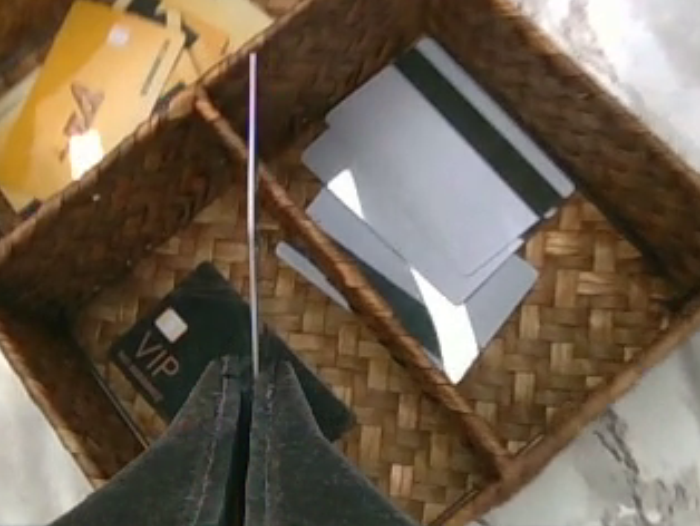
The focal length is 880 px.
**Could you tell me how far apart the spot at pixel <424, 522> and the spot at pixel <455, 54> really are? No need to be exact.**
18 centimetres.

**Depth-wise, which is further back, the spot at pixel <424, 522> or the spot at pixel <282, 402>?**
The spot at pixel <424, 522>.

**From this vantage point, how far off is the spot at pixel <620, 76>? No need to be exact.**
35 centimetres.

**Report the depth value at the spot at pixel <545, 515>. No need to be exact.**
31 centimetres.

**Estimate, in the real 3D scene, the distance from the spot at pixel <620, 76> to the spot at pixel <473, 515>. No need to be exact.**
19 centimetres.

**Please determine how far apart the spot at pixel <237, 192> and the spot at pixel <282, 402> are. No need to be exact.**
23 centimetres.

